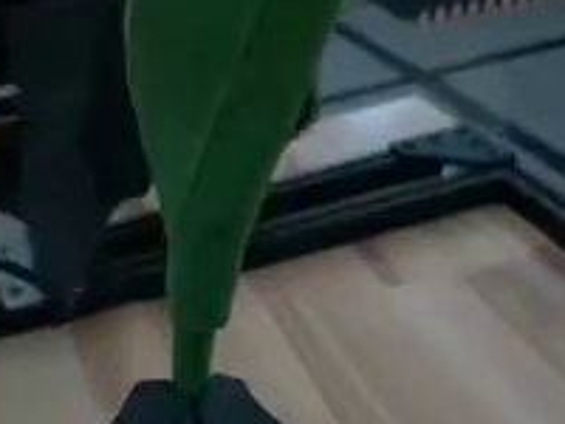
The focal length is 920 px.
Taking depth into account, what's the distance between the spot at pixel (484, 312) and the spot at pixel (394, 69)? ~8.4 ft
What's the depth of the spot at pixel (484, 312) in this frame? ~1.7 ft
What distance is the spot at pixel (394, 69) from the camera at? ~10.0 ft
distance from camera to the spot at pixel (535, 100)? ~8.9 ft
Can you tell how far the spot at pixel (490, 4) is from the camera? ~11.2 ft
What is the direct line distance between the spot at pixel (535, 100) and the spot at pixel (396, 224)? ~7.2 ft
